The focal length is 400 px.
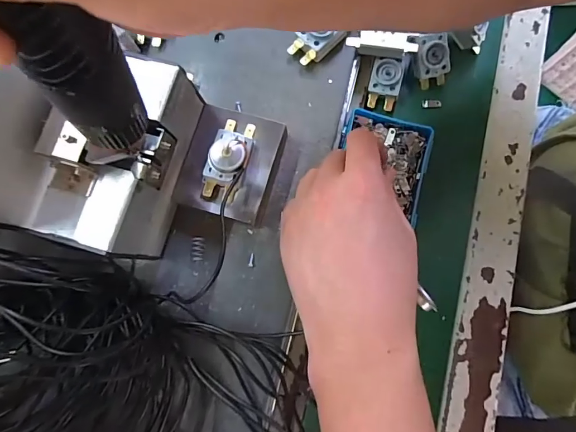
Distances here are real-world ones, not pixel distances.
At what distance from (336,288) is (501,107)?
0.256 meters

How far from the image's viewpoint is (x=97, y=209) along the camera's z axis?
239mm

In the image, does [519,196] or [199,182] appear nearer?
[199,182]

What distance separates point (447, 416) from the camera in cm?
31.3

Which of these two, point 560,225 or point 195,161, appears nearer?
point 195,161

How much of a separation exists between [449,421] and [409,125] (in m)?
0.232

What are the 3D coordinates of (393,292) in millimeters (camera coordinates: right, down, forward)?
(54, 38, 203)

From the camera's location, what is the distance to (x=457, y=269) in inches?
12.84

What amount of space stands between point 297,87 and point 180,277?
0.179 meters

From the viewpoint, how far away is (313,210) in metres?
0.221

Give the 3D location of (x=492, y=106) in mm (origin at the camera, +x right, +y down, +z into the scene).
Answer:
(184, -99, 345)

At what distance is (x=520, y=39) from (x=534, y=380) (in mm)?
307

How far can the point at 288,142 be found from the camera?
0.319 m

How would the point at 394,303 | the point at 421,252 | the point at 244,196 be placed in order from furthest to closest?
the point at 421,252 → the point at 244,196 → the point at 394,303

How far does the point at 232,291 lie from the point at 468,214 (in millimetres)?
204

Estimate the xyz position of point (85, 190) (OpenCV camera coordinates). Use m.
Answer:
(-0.122, -0.016, 0.241)

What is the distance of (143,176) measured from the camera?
0.806 feet

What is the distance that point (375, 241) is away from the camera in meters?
0.207

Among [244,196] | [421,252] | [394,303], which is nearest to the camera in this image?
[394,303]

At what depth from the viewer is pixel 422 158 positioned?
0.324 metres

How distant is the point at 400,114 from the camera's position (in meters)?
0.350

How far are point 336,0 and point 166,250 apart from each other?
22.6 centimetres
